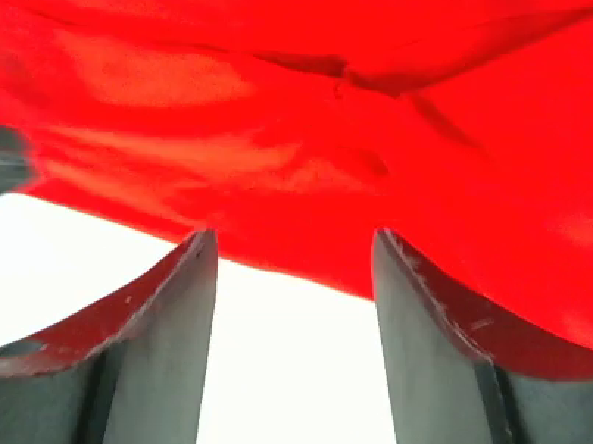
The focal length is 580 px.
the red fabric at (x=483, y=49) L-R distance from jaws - right 2.7 inches
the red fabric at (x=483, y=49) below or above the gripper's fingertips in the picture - above
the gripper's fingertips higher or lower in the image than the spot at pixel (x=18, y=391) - higher
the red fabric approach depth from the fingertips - 3.5 inches
